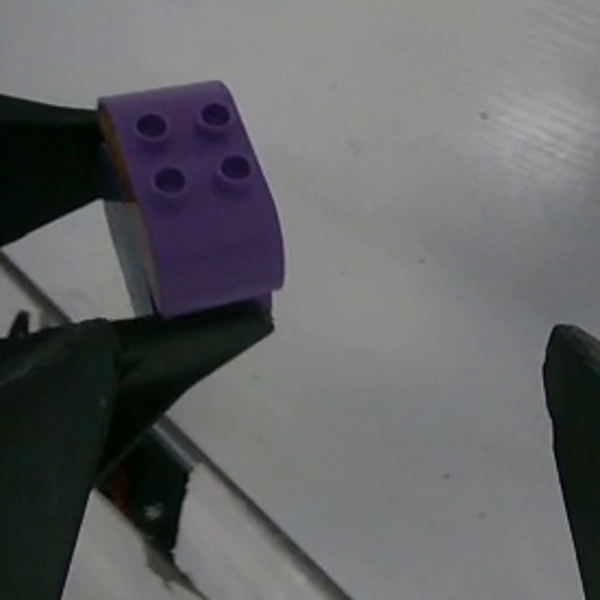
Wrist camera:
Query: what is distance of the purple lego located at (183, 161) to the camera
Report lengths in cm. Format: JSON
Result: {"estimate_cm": 20.5}
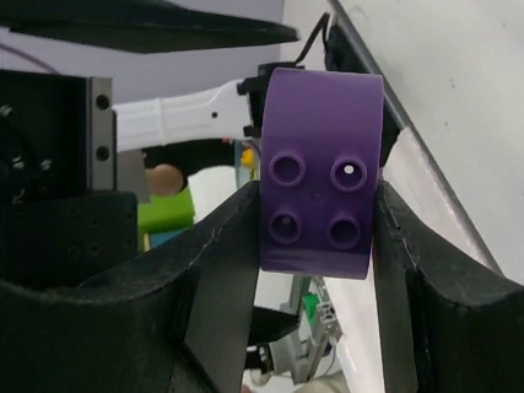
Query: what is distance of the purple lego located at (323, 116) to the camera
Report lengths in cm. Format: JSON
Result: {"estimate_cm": 13.0}
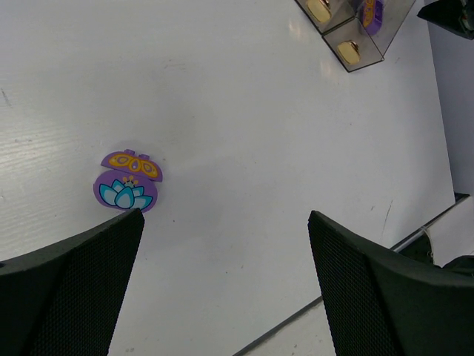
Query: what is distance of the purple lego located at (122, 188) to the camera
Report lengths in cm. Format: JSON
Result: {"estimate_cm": 29.2}
